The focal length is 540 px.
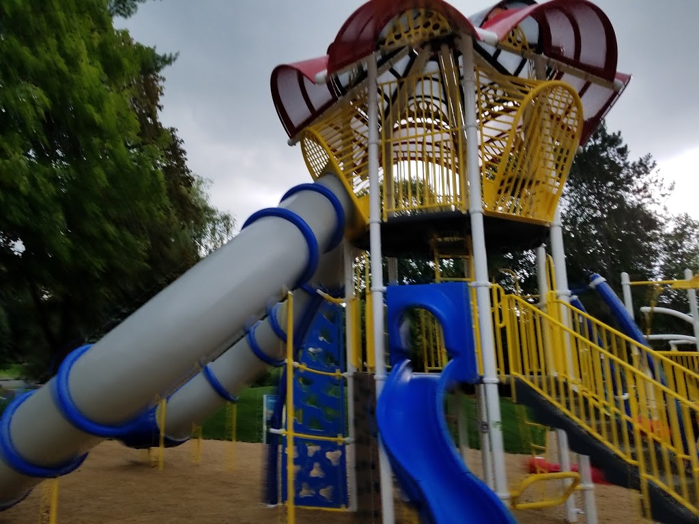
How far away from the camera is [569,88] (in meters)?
6.29

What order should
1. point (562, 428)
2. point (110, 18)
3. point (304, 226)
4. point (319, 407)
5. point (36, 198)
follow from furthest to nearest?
1. point (110, 18)
2. point (36, 198)
3. point (319, 407)
4. point (304, 226)
5. point (562, 428)

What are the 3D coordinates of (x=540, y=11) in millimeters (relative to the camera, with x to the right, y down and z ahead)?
(2200, -2893, 6250)

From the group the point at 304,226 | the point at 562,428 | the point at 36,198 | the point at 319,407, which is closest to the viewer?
the point at 562,428

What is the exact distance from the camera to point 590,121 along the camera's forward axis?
802cm

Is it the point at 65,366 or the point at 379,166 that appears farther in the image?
the point at 379,166

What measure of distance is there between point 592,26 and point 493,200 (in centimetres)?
252

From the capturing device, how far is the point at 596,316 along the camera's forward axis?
26.5 m

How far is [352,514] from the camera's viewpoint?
24.5 ft

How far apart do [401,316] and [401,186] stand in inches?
62.1

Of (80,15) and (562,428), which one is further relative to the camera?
(80,15)

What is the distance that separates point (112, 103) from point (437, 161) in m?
6.97

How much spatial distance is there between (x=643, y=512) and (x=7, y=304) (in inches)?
775

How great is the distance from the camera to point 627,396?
18.7ft

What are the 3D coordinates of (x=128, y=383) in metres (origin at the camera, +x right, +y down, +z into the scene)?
(-2.07, 1.14, 5.09)

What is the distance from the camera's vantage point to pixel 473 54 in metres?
6.21

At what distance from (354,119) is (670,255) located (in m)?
27.5

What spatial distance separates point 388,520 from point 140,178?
8719 millimetres

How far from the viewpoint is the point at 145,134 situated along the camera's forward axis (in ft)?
51.7

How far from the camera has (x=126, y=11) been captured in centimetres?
1516

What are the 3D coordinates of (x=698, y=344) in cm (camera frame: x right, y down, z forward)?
(604, 144, 938)

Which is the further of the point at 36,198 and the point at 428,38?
the point at 36,198

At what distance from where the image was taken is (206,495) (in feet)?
30.7
